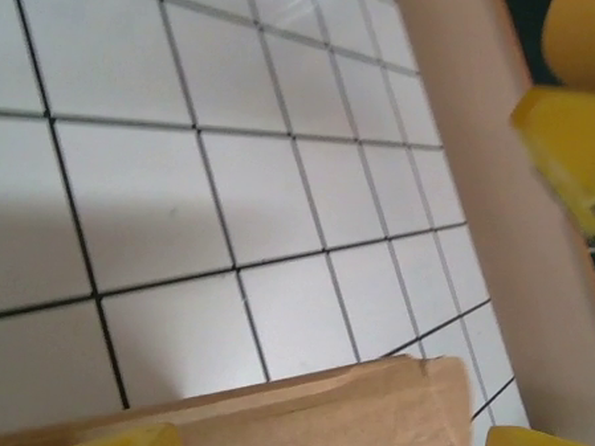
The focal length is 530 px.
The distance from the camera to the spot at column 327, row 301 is 16.2 in.
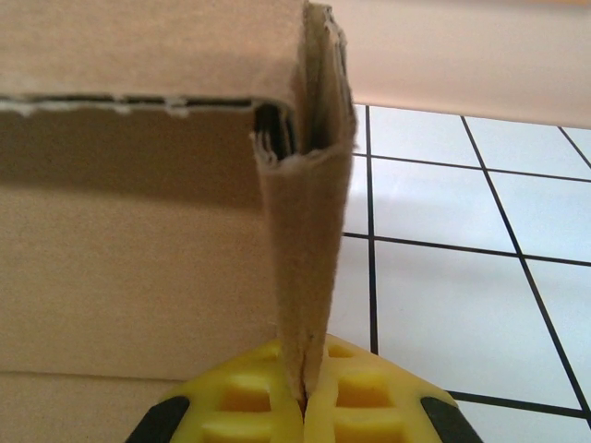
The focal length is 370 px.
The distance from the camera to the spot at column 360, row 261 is 9.1 in.
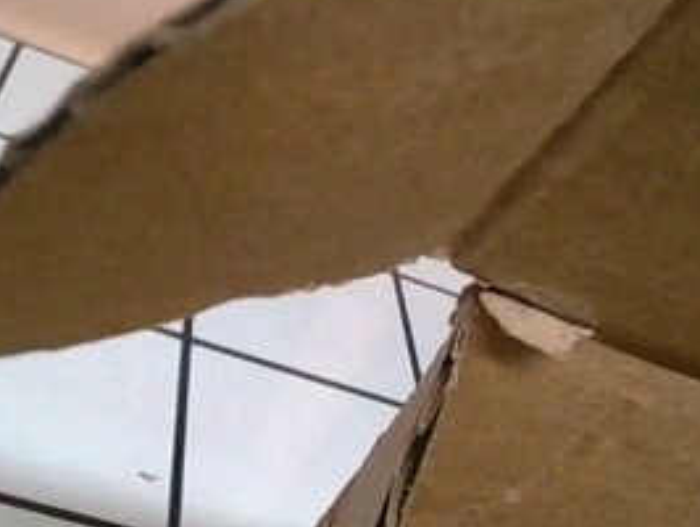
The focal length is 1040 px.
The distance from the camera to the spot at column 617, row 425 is 3.2 in.
